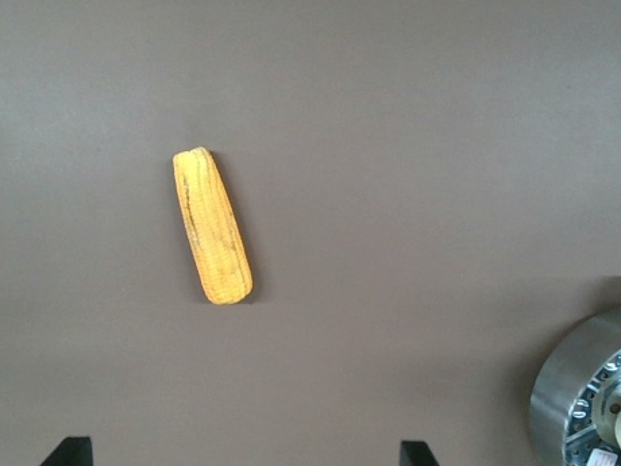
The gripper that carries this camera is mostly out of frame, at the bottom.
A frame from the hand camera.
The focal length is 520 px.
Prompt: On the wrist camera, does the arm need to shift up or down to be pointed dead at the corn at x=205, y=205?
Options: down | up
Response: up

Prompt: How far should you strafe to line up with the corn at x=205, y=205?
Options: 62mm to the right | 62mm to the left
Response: 62mm to the left

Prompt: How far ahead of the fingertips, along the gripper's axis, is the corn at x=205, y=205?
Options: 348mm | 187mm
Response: 348mm

